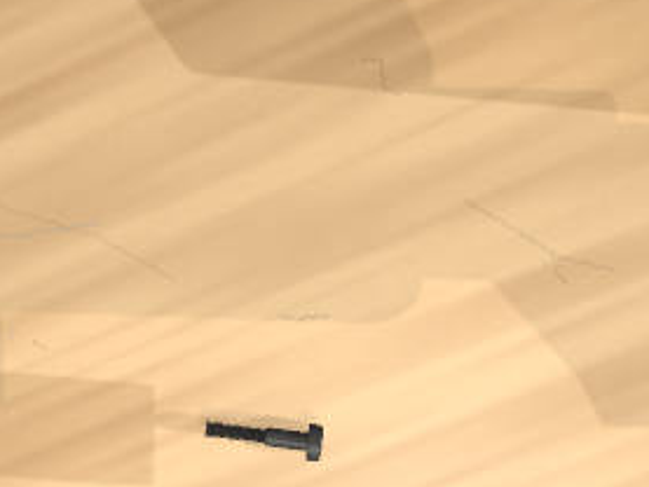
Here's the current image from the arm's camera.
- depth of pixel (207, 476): 6.2in
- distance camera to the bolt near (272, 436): 6.1in
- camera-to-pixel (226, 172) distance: 6.1in
